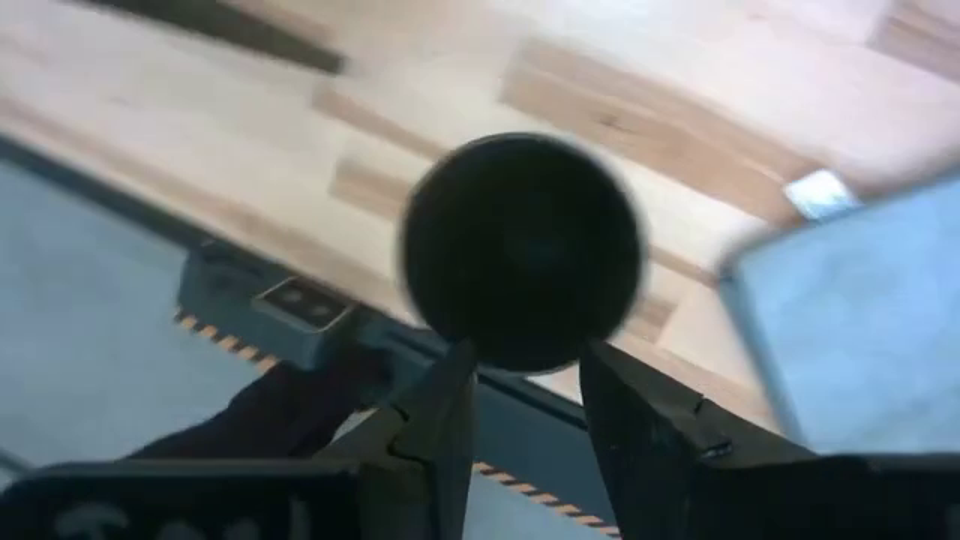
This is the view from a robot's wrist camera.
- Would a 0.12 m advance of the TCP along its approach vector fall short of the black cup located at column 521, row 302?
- No
